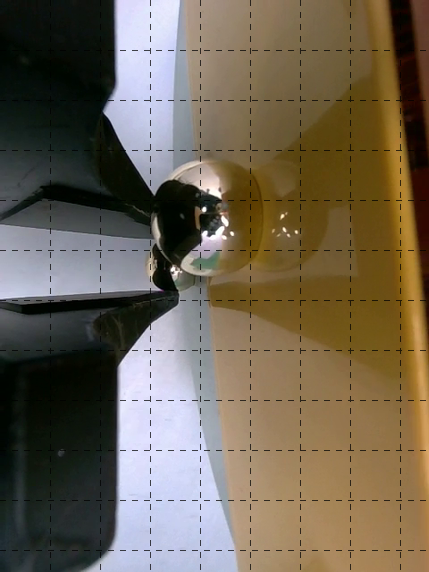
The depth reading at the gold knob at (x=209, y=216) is 0.08 metres.
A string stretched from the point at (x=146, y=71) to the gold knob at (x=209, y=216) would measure 0.17 metres.
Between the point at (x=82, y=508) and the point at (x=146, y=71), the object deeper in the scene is the point at (x=146, y=71).
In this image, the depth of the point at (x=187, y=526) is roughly 0.20 metres.
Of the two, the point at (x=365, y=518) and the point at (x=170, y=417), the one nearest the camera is the point at (x=365, y=518).
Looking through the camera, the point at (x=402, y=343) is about 0.06 metres away.
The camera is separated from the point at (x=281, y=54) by 0.08 metres.
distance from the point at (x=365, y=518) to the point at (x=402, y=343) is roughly 0.04 metres
